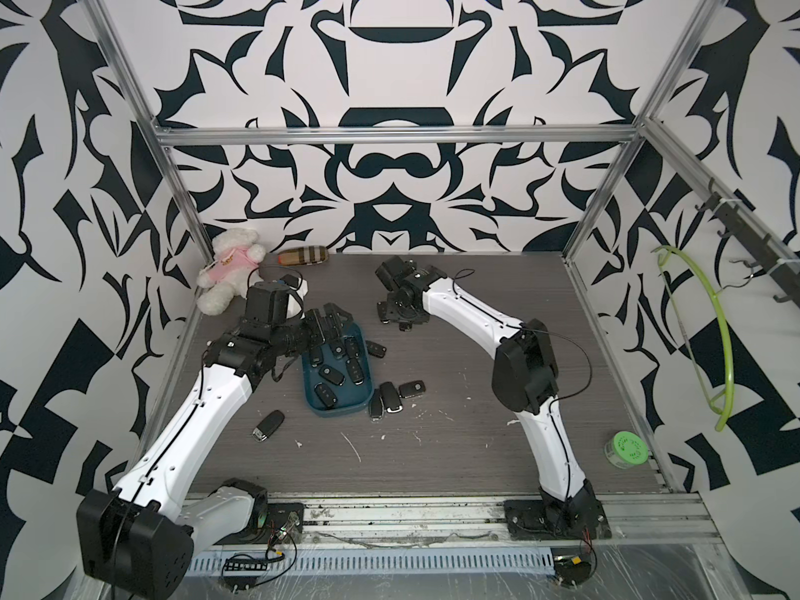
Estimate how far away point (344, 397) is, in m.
0.92
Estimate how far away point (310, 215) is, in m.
1.15
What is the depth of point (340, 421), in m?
0.89
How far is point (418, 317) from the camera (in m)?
0.88
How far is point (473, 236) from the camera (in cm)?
122.2
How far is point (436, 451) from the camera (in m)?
0.86
